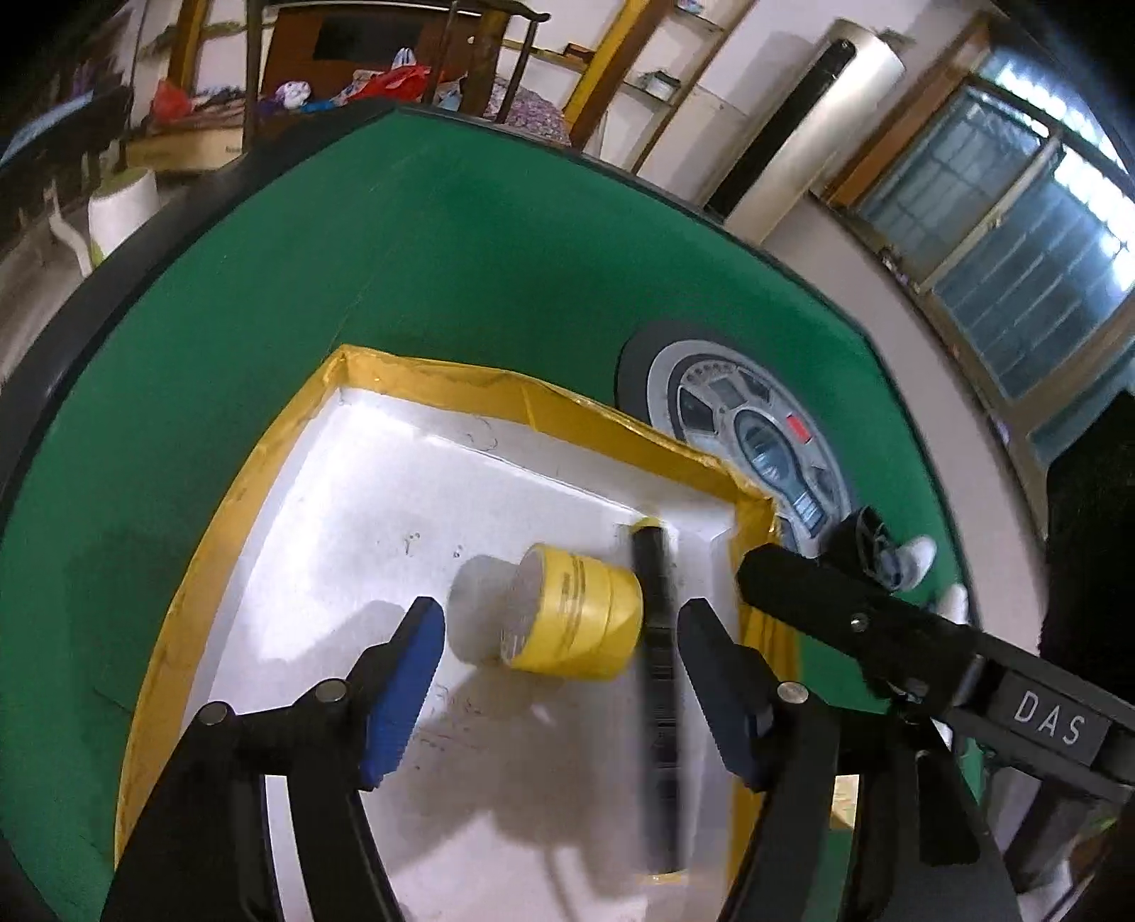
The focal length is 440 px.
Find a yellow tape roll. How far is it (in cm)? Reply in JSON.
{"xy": [573, 609], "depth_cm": 11.4}
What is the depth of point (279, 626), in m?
0.106
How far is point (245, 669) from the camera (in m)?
0.095
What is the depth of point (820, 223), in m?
1.405
